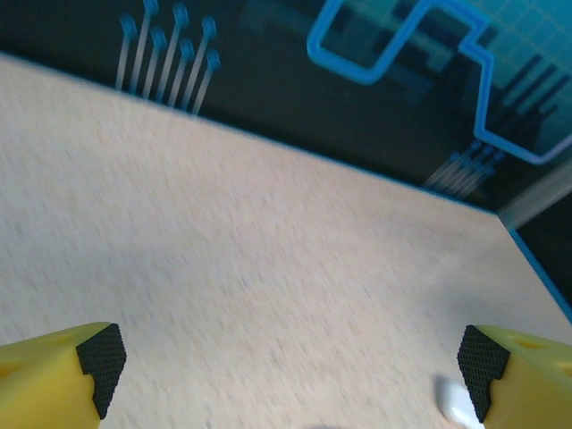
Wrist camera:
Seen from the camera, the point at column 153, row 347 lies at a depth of 292 millimetres.
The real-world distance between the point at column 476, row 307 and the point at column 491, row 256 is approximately 181 millimetres.
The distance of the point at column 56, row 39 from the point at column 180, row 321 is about 397 millimetres.
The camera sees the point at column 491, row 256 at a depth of 682 millimetres.
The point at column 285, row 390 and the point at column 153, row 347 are 126 millimetres apart.
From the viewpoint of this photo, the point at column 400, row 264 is 528 millimetres away.
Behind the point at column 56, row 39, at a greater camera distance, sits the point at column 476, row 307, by 107 millimetres.
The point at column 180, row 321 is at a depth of 317 millimetres.
